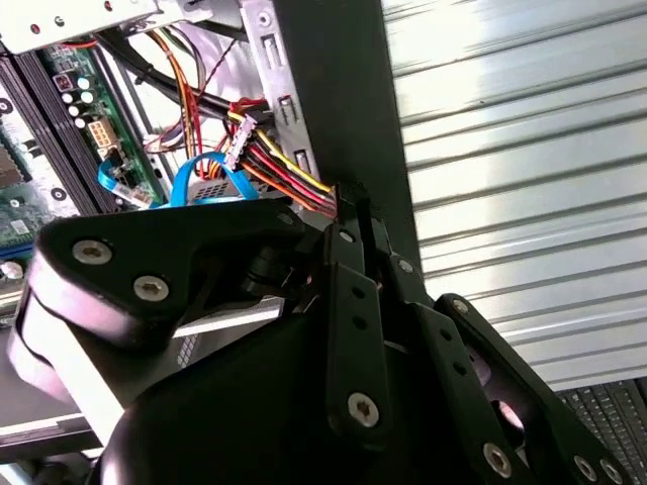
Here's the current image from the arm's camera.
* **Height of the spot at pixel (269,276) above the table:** 236mm
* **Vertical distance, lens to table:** 330mm
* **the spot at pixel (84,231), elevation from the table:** 262mm
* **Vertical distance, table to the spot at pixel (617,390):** 0mm
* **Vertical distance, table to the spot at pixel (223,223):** 240mm
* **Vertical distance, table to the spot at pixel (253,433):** 291mm
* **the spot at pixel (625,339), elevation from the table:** 0mm
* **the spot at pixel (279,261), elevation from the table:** 234mm
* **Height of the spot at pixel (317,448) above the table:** 293mm
